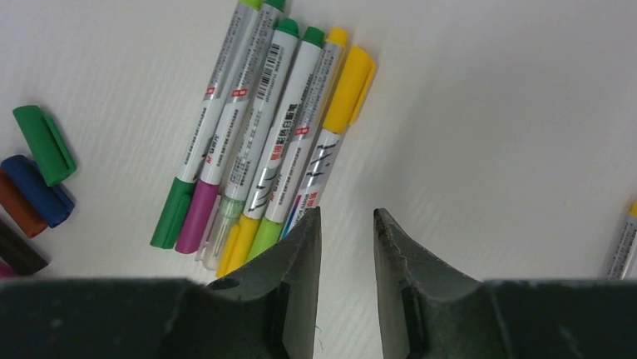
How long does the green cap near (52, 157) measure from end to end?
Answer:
4.1 cm
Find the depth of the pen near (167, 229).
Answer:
18.7 cm
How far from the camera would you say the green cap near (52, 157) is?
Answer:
18.6 cm
